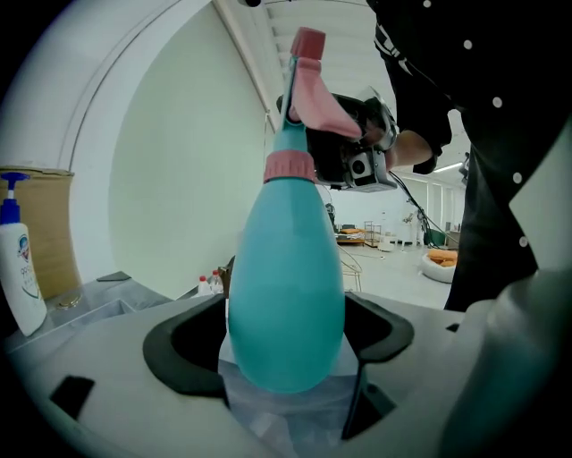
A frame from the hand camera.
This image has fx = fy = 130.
> At what distance from the camera does the spot at column 229, row 262 appear?
1: 103.8 centimeters
2: 220.7 centimeters
1
> Determine whether the pink collar located at column 289, row 166 or the spot at column 234, row 185 is closer to the camera.
1: the spot at column 234, row 185
2: the pink collar located at column 289, row 166
2
> Could you estimate how far the spray bottle located at column 287, row 294 is from the camera?
1: 6.4 centimeters
2: 20.9 centimeters
3: 11.5 centimeters
1
> Judge whether the spot at column 254, row 159 lies more than 240 centimeters away from the camera.
1: Yes
2: No
2
